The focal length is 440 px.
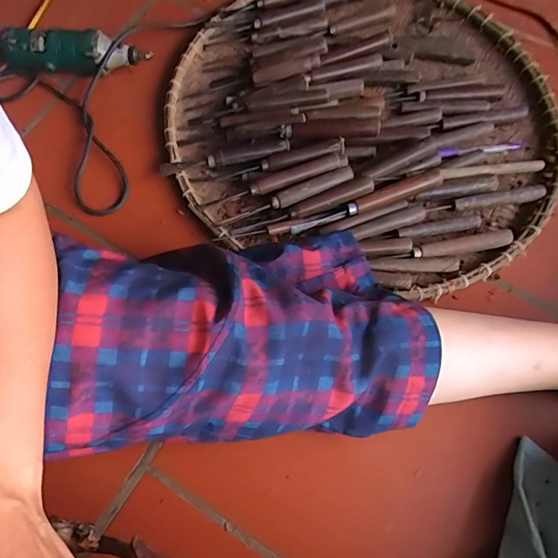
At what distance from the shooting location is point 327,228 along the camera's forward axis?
56.6cm

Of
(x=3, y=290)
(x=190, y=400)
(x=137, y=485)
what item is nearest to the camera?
(x=3, y=290)

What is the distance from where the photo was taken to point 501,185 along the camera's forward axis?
616mm

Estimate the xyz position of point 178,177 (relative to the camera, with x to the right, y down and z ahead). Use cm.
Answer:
(-13.4, -13.2, 57.7)

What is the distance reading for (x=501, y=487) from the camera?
0.471 meters

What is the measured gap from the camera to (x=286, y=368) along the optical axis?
14.76 inches

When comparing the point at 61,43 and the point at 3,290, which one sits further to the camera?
the point at 61,43

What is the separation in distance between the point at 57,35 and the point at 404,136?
19.82 inches

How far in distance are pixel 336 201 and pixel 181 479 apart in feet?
1.232

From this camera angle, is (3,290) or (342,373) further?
(342,373)

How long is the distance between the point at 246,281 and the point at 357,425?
19.0 centimetres

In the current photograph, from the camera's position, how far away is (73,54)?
62.7 cm

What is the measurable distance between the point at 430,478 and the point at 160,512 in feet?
0.937

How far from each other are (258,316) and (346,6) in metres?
0.620

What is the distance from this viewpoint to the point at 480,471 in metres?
0.474

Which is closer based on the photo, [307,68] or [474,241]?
[474,241]

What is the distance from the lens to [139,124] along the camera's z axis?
64.4 cm

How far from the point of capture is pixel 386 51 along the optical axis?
0.687 metres

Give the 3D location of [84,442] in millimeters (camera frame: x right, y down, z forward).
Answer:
(-171, 143, 356)

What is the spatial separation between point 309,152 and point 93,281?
1.107 feet

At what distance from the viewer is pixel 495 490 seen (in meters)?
0.471

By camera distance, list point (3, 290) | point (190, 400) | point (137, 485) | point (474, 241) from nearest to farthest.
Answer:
point (3, 290) → point (190, 400) → point (137, 485) → point (474, 241)

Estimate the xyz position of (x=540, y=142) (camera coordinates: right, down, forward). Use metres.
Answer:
(0.348, -0.180, 0.655)
